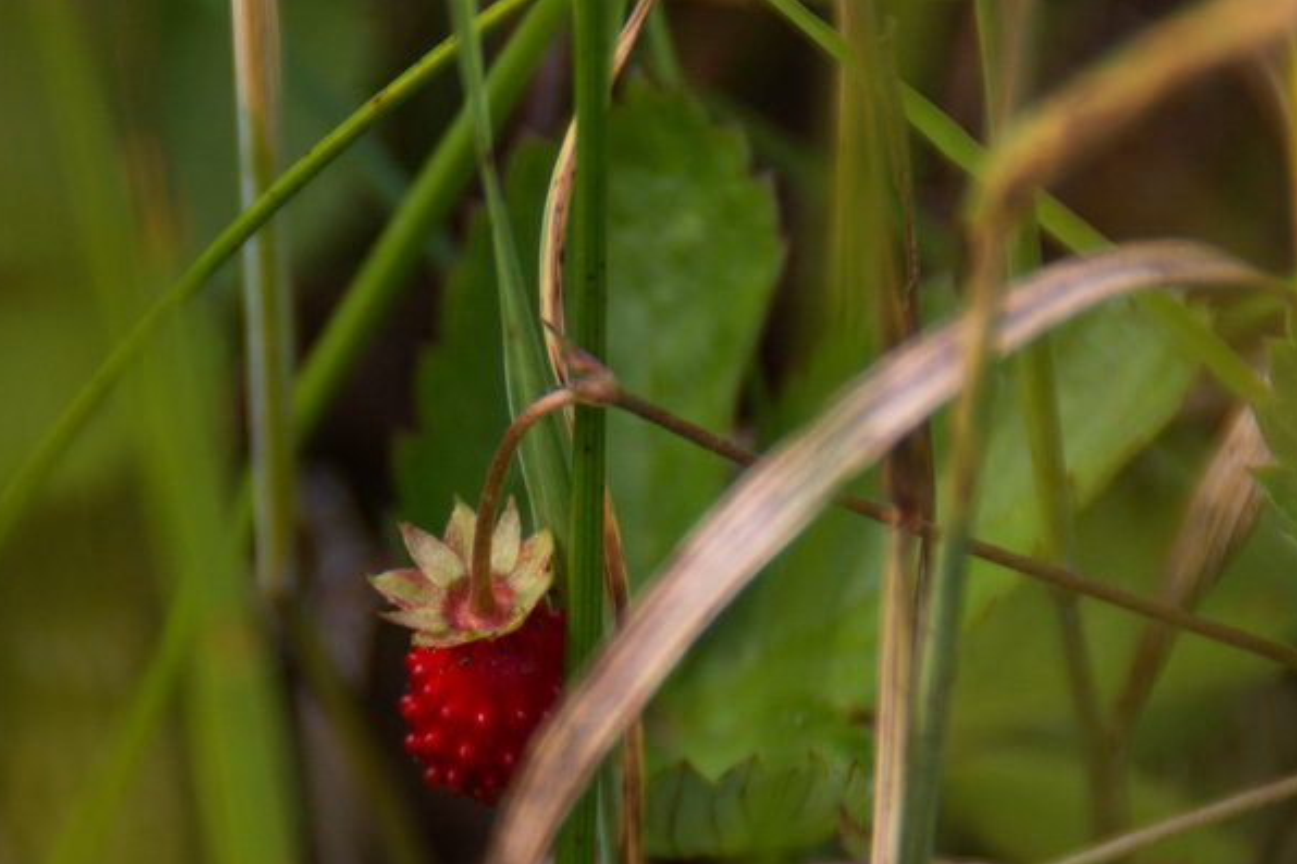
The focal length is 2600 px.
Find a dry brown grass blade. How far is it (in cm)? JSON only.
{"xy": [769, 536], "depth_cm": 11.6}
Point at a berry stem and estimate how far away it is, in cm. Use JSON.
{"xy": [495, 495], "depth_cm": 13.2}
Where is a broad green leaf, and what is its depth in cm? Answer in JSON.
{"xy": [834, 603], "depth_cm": 16.2}
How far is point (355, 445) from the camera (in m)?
0.21
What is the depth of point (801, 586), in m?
0.16
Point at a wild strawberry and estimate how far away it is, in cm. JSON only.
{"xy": [475, 651], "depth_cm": 13.8}
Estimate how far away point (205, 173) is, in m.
0.19
